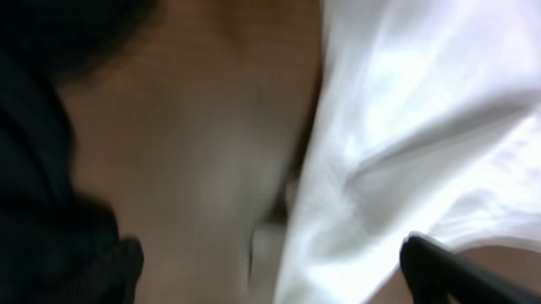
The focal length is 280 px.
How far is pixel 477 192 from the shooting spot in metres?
0.235

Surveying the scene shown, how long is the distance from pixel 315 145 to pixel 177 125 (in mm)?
111

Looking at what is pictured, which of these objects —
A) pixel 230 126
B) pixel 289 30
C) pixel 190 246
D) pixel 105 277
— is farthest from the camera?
pixel 190 246

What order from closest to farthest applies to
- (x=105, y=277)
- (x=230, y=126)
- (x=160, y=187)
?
(x=105, y=277)
(x=230, y=126)
(x=160, y=187)

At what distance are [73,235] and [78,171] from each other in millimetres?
57

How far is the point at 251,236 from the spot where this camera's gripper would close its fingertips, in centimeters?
16.6

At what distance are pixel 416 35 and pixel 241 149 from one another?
15.4 cm

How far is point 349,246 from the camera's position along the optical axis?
0.237 meters

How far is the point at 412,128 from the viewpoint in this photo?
217mm

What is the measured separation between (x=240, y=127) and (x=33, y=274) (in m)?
0.220

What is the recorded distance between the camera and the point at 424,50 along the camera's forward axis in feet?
0.643

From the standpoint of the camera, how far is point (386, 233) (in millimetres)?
246

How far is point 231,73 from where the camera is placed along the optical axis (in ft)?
0.668

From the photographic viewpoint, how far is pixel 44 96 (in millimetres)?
203

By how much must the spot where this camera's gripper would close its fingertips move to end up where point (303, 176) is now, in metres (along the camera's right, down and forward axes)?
(0.026, -0.013, 0.134)

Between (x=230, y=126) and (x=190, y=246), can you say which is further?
(x=190, y=246)

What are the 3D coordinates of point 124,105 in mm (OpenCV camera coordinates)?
(-115, -36, 213)

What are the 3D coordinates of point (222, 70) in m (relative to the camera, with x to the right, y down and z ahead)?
(-0.037, -0.061, 0.203)

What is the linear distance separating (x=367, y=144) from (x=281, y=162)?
0.234 ft

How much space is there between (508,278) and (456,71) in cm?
21.8

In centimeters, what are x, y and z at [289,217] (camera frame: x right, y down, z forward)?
(1.5, 5.7, 24.1)

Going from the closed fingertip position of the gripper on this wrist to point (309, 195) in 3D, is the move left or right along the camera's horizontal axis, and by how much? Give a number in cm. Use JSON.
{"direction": "right", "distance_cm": 3.2}

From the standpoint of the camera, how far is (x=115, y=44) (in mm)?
195

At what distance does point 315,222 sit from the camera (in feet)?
0.762

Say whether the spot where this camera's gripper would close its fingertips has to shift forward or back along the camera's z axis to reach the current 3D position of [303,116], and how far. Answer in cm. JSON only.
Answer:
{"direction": "forward", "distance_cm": 11.9}

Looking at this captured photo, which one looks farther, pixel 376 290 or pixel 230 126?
pixel 376 290

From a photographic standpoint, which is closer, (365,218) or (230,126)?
(230,126)
